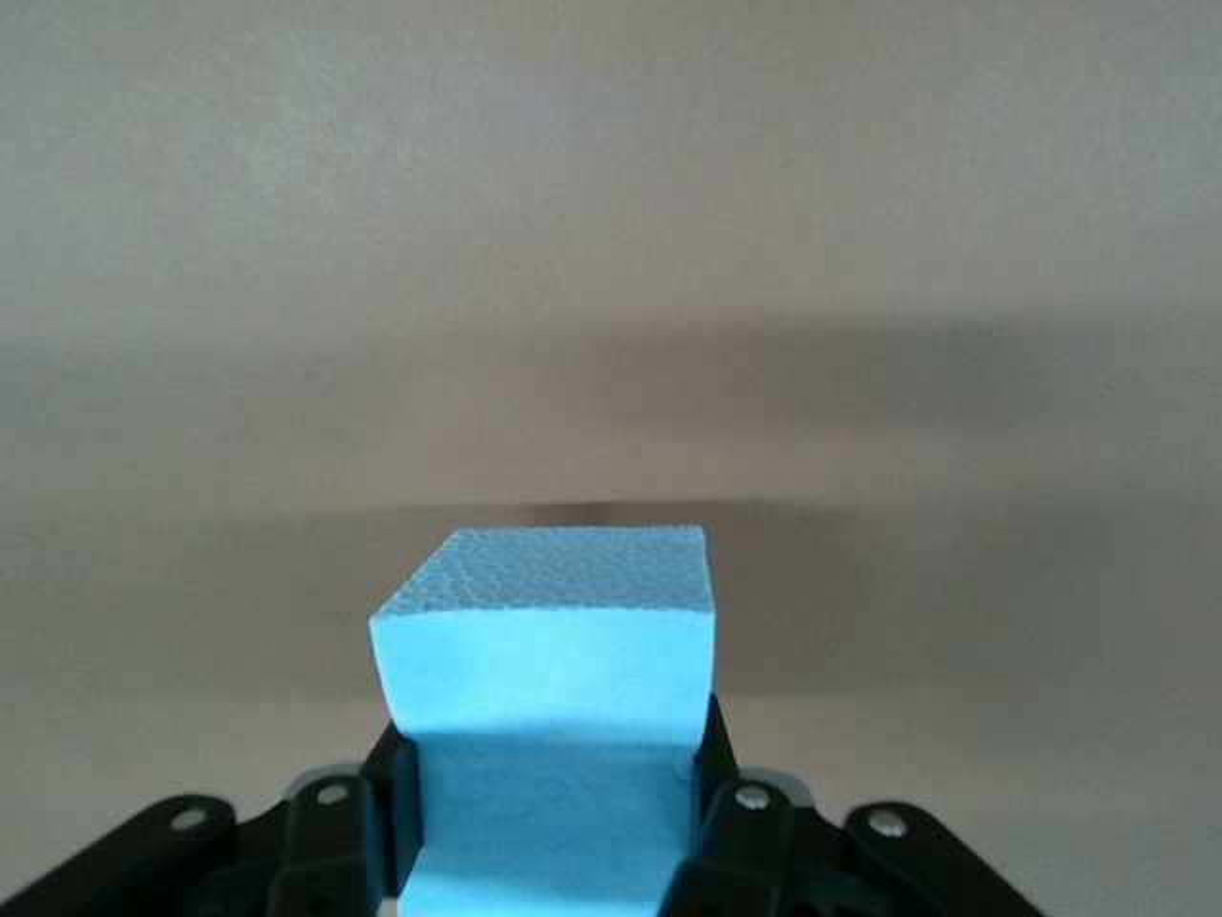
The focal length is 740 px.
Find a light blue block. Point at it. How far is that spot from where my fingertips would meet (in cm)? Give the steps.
Where the fingertips would meet: pixel (567, 730), depth ~ 16.4 cm
Light blue block: pixel (545, 654), depth ~ 13.0 cm
Ahead = object depth - fingertip depth = 13.0 - 16.4 = -3.4 cm
Right of the fingertips ~ -0.2 cm
Down from the fingertips ~ -2.6 cm
Total distance = sqrt(ahead**2 + right**2 + down**2) = sqrt((-3.4)**2 + (-0.2)**2 + (-2.6)**2) = 4.3 cm
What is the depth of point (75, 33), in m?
0.192
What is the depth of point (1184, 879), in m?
0.260
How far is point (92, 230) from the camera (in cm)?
20.6
